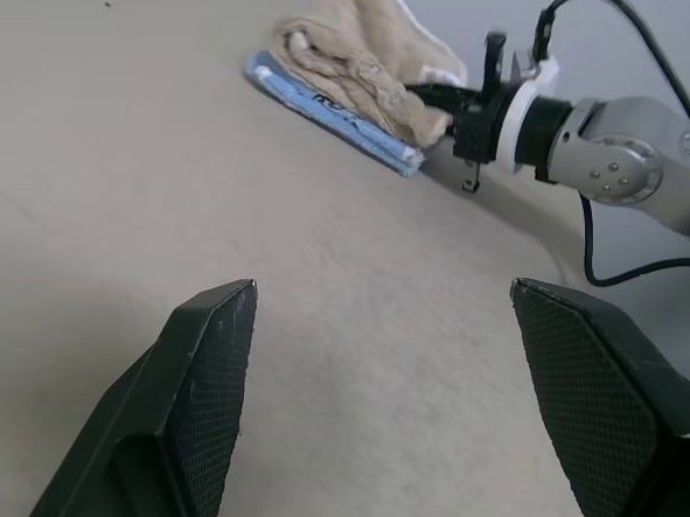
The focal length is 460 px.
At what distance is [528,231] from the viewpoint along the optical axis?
1.296ft

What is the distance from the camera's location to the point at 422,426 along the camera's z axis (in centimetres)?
19.6

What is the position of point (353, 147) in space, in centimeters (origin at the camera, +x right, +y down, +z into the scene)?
(0.7, -9.0, 37.2)

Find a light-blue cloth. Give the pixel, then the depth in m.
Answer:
[329,113], 0.364 m

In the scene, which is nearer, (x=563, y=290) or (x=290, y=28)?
(x=563, y=290)

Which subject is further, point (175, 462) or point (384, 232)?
point (384, 232)

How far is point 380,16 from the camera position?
0.370m

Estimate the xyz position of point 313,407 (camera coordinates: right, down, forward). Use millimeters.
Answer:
(-12, 58, 180)

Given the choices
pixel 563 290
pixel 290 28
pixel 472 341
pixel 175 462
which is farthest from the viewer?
pixel 290 28

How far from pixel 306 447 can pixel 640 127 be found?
10.33 inches

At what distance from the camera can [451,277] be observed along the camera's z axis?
290 millimetres

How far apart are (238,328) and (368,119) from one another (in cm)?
30.1

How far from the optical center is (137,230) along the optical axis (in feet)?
0.715

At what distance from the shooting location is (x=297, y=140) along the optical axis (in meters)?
0.348

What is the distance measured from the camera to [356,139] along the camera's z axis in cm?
36.2

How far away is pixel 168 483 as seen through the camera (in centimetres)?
6.0

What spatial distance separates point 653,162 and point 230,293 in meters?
0.278
